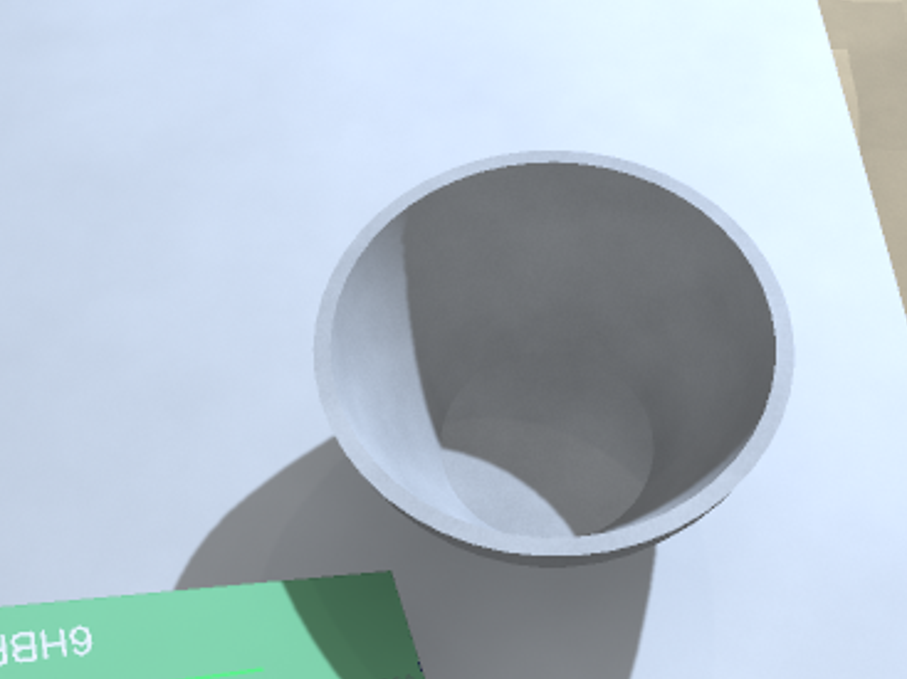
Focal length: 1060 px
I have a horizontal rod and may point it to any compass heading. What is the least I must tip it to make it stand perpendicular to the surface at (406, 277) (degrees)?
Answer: 18°
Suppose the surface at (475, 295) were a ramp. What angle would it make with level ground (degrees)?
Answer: 66°
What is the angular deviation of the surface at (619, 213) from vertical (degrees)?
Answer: 16°
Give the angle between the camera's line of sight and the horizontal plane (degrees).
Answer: 58°
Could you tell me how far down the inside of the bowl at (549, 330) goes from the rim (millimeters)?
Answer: 60 mm
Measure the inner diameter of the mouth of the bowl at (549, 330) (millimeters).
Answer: 106 mm
